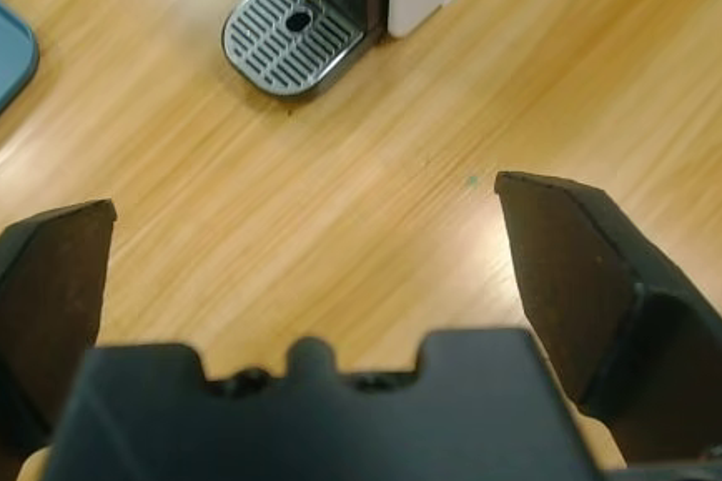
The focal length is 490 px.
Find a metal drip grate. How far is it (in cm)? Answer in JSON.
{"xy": [288, 37], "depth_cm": 33.8}
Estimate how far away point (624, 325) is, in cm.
7.7
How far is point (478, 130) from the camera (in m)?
0.333
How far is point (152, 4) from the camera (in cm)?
38.6
